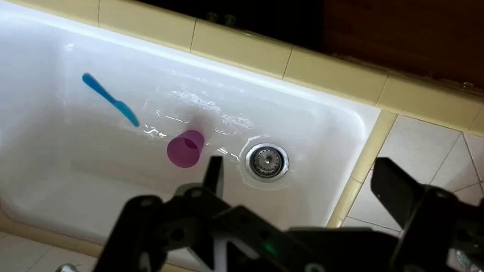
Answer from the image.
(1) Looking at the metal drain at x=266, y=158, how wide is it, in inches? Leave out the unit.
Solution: 4.3
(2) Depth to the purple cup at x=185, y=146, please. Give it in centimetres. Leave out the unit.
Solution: 67.7
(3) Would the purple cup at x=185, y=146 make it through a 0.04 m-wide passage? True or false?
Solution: False
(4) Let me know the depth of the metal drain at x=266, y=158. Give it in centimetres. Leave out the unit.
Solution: 71.9
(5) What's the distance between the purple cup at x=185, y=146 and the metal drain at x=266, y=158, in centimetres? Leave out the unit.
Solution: 20.7
